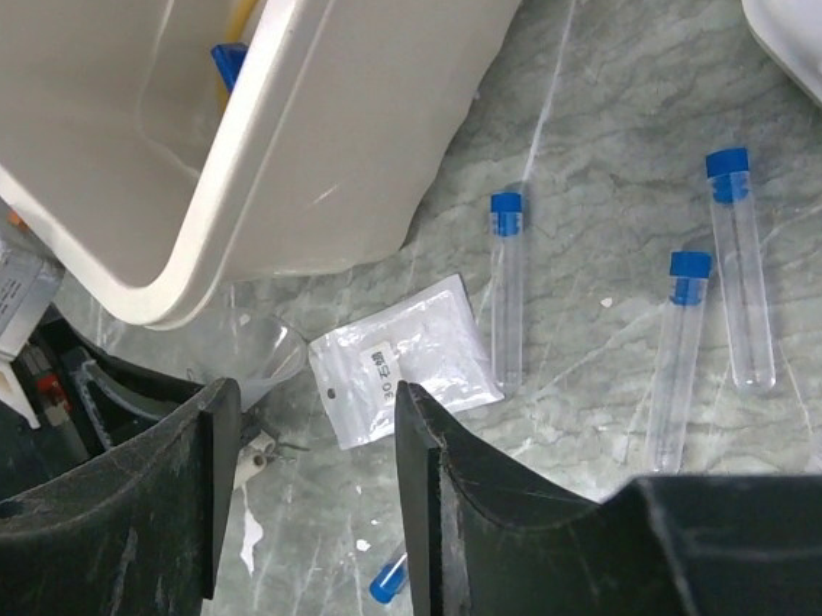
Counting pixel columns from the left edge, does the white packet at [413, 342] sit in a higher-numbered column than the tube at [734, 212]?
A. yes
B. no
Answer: B
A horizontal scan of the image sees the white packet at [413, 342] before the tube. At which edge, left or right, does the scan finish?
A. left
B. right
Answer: B
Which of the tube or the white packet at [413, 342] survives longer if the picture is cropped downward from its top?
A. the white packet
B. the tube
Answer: A
